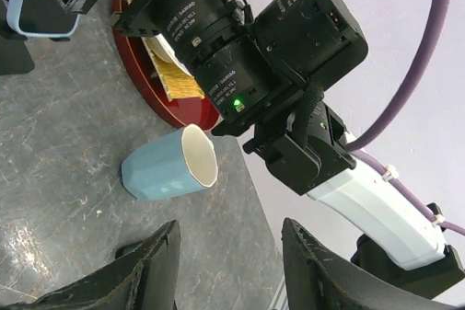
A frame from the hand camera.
**How far ahead of the fingertips is the light-blue cup, measured along the gripper's pointing direction? Round it.**
8 inches

**How far is the light-blue cup displaced sideways from the gripper fingers? Round it.**
3 inches left

